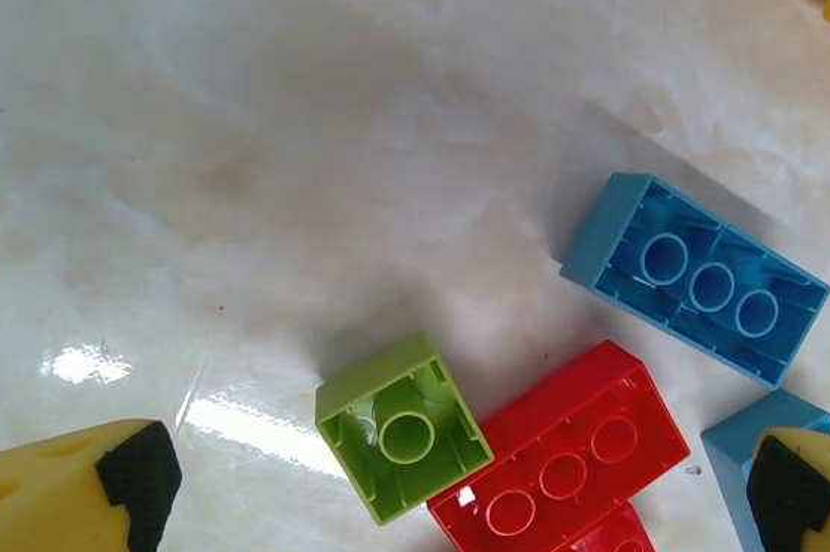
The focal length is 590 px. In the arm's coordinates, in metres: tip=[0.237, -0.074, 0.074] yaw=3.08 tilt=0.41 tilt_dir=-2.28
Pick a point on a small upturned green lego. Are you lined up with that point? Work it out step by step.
Small upturned green lego: pixel (403, 425)
Where the gripper would land: (407, 355)
Gap right in the image ~ -0.001 m
Gap up in the image ~ -0.019 m
Image right, in the arm's axes = (cos(yaw), sin(yaw)) = (cos(3.08), sin(3.08)) = (-0.998, 0.062)
Image up, in the arm's axes = (-sin(yaw), cos(yaw)) = (-0.062, -0.998)
Move = gap right * image right + gap up * image up = -0.001 * (-0.998, 0.062) + (-0.019) * (-0.062, -0.998) = (0.002, 0.019) m
Target = tip + move = (0.237, -0.074) + (0.002, 0.019) = (0.239, -0.055) m
Length of the move = sqrt(0.002**2 + 0.019**2) = 0.019 m
Lined up (within 0.02 m)? 0.019 < 0.02, so yes
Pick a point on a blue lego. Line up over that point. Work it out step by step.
Blue lego: pixel (697, 276)
Where the gripper would land: (407, 355)
Gap right in the image ~ 0.076 m
Gap up in the image ~ 0.017 m
Image right, in the arm's axes = (cos(yaw), sin(yaw)) = (cos(3.08), sin(3.08)) = (-0.998, 0.062)
Image up, in the arm's axes = (-sin(yaw), cos(yaw)) = (-0.062, -0.998)
Move = gap right * image right + gap up * image up = 0.076 * (-0.998, 0.062) + 0.017 * (-0.062, -0.998) = (-0.077, -0.012) m
Target = tip + move = (0.237, -0.074) + (-0.077, -0.012) = (0.160, -0.086) m
Length of the move = sqrt((-0.077)**2 + (-0.012)**2) = 0.078 m
Lined up before the move (within 0.02 m)? 0.078 >= 0.02, so no
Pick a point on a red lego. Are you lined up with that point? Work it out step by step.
Red lego: pixel (563, 466)
Where the gripper would land: (407, 355)
Gap right in the image ~ 0.040 m
Gap up in the image ~ -0.033 m
Image right, in the arm's axes = (cos(yaw), sin(yaw)) = (cos(3.08), sin(3.08)) = (-0.998, 0.062)
Image up, in the arm's axes = (-sin(yaw), cos(yaw)) = (-0.062, -0.998)
Move = gap right * image right + gap up * image up = 0.040 * (-0.998, 0.062) + (-0.033) * (-0.062, -0.998) = (-0.038, 0.035) m
Target = tip + move = (0.237, -0.074) + (-0.038, 0.035) = (0.199, -0.039) m
Length of the move = sqrt((-0.038)**2 + 0.035**2) = 0.052 m
Lined up (within 0.02 m)? 0.052 >= 0.02, so no
